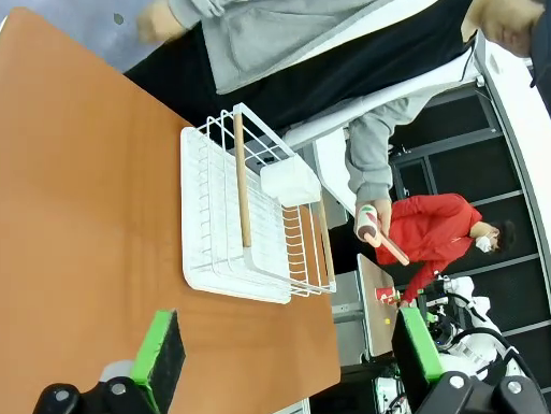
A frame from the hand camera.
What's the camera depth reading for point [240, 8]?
26.5 in.
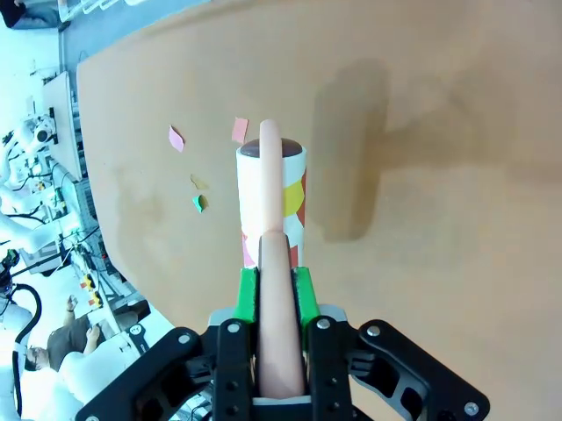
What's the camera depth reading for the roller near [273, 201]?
6.8 in.
